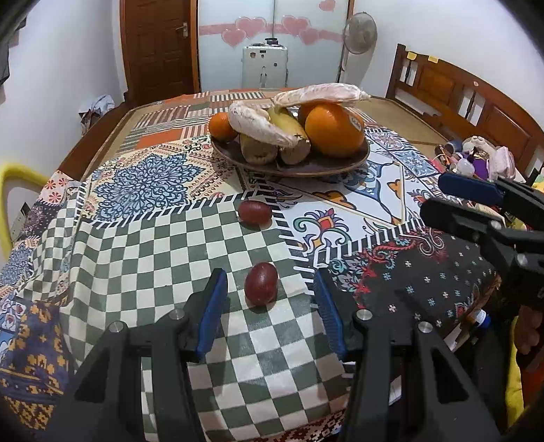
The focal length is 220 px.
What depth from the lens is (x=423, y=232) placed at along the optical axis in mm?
170

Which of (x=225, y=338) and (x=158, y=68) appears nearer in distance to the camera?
(x=225, y=338)

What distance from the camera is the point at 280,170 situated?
0.203 m

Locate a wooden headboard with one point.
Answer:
(474, 109)

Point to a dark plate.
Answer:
(317, 165)

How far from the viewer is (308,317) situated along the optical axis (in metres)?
0.122

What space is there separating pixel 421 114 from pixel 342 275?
1598 millimetres

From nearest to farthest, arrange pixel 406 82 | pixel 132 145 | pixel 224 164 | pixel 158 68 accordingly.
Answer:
pixel 224 164
pixel 132 145
pixel 406 82
pixel 158 68

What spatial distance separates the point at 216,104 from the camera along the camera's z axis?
35.82 inches

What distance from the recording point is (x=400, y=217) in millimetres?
183

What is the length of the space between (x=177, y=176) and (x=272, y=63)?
1641mm

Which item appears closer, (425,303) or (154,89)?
(425,303)

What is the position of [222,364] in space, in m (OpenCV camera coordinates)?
(-0.028, 0.081, 0.100)

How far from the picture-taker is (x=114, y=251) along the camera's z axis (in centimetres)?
14.6

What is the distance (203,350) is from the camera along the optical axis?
0.066 m

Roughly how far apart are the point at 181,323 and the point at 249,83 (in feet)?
6.041

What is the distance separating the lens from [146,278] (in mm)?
135

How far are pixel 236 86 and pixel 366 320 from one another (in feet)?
7.152

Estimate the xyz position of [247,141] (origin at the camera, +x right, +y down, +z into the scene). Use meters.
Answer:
(-0.023, -0.075, 0.191)

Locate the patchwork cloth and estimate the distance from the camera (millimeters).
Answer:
(145, 179), 218 millimeters
